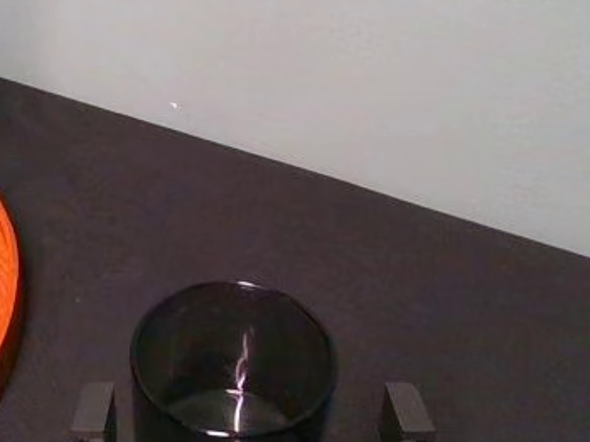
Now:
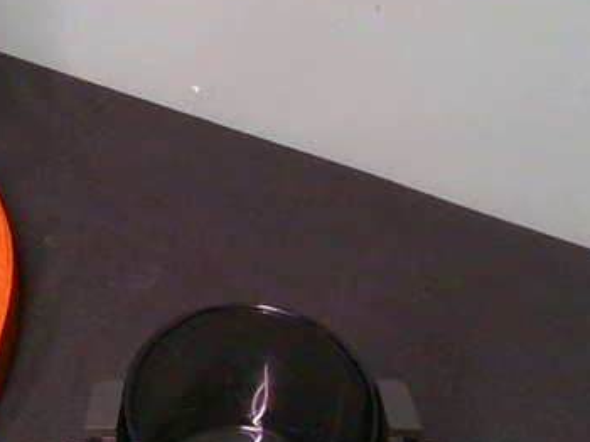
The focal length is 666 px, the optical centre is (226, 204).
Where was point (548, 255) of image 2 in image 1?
[486, 243]
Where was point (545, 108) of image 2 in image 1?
[478, 115]
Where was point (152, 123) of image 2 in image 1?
[136, 137]
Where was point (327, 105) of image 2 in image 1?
[292, 117]
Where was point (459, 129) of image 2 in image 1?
[406, 135]
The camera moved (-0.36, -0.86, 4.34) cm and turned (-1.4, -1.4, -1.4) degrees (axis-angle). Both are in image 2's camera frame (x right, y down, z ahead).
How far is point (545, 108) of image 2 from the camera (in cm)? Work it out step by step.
Match in image 1: (478, 115)
Lens distortion: small
With the camera's turn undone = (478, 115) rotated by (1.4, 1.4, 1.4) degrees = (500, 104)
Parallax in x = 500 - 545 = -45 px
Pixels from centre = 500 - 226 = 274 px
Depth = (focal length * move right - pixels from centre * move ahead) / parallax = (666 * (-0.36) - 274 * 4.34) / (-45) = (-239.76 - 1189.16) / (-45) = -1428.92 / (-45) = 31.8 cm
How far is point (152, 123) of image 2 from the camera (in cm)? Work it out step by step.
Match in image 1: (136, 137)
Lens distortion: small
With the camera's turn undone = (136, 137) rotated by (1.4, 1.4, 1.4) degrees = (154, 119)
Parallax in y = 119 - 123 = -4 px, too small to triangulate
Estimated depth ≈ 40.0 cm
